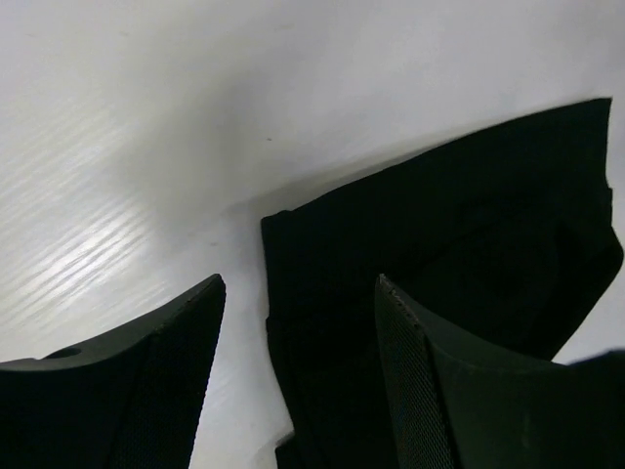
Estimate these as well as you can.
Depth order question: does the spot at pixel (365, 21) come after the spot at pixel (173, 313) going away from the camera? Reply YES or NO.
YES
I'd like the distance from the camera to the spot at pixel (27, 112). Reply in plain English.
The depth is 17.3 cm.
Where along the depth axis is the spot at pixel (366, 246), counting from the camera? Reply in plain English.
That's 23.2 cm.
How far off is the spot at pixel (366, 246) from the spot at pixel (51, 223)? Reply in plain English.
~16.7 cm
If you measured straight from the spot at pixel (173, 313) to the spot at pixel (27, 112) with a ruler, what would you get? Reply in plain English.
They're about 14.0 cm apart.
